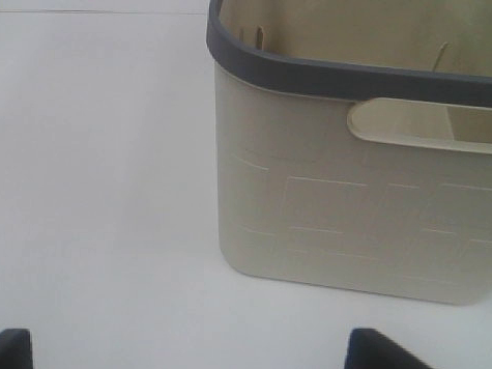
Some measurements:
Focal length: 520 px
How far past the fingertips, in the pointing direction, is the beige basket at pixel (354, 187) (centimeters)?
Around 19.7 cm.
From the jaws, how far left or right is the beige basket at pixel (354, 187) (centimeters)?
Right by 10.4 cm.
